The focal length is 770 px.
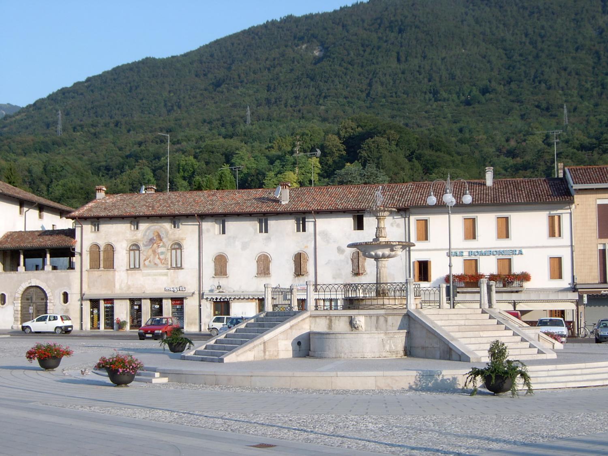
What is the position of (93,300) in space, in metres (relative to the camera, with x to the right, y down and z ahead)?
(-15.19, 5.26, 55.34)

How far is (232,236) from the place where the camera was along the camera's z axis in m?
53.7

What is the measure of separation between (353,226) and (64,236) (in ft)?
72.4

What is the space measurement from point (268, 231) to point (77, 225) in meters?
14.2

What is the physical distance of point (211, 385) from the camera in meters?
20.5

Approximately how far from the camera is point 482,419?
14.4 metres

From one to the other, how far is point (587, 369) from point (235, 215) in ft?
116

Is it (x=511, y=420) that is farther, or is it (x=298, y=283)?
(x=298, y=283)

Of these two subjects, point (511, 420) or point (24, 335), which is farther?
point (24, 335)

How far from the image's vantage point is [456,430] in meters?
13.2

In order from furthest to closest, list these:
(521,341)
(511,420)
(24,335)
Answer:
(24,335)
(521,341)
(511,420)

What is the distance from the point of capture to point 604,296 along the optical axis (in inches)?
1930

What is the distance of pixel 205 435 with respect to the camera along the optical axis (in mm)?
12602

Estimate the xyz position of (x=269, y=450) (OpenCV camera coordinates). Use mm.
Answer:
(-509, 3300, 11398)

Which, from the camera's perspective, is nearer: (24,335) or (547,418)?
(547,418)

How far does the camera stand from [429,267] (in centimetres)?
5109

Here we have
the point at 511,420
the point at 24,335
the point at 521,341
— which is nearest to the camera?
the point at 511,420

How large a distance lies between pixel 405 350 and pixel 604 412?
9686 mm

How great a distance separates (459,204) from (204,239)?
58.2ft

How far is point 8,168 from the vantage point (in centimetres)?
7850

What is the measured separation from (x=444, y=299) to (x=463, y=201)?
8.11m

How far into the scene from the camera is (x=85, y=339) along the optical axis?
4300cm

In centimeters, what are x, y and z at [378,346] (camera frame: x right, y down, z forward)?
(236, 374, 2419)
